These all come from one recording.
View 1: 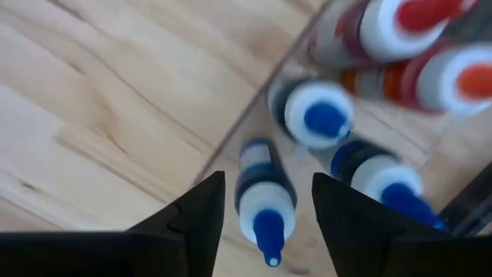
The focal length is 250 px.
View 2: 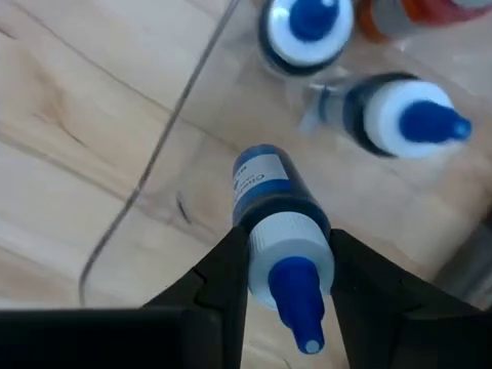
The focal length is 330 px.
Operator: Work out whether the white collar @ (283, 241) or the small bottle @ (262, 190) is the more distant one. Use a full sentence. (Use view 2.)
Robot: Between the small bottle @ (262, 190) and the white collar @ (283, 241), the one that lies farther from the camera is the small bottle.
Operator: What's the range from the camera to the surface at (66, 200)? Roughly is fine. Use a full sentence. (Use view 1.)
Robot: The surface at (66, 200) lies at roughly 9 in from the camera.
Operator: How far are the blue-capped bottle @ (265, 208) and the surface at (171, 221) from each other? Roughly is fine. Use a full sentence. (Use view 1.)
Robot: Measured in 3D, the distance from the blue-capped bottle @ (265, 208) to the surface at (171, 221) is 2 in.
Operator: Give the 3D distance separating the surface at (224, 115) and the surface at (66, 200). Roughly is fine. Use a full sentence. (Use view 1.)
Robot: Going straight from the surface at (224, 115) to the surface at (66, 200) covers 6 in.
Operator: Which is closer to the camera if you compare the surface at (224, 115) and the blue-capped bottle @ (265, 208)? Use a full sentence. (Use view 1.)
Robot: Looking at the surface at (224, 115) and the blue-capped bottle @ (265, 208), what sits nearer the lens is the blue-capped bottle @ (265, 208).
